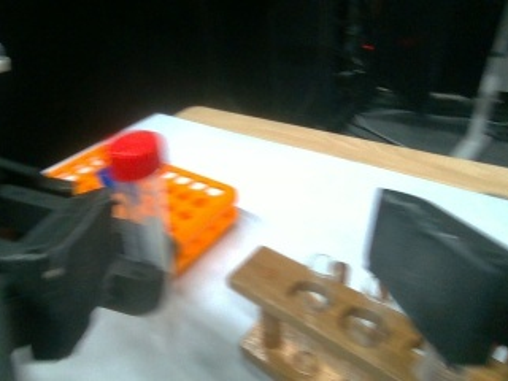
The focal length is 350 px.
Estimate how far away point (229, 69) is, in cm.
170.4
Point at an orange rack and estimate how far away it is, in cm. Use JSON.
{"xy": [202, 199], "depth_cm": 34.4}
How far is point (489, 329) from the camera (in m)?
0.068
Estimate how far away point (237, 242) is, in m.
0.352
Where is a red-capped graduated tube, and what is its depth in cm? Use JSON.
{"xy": [137, 146], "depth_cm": 12.0}
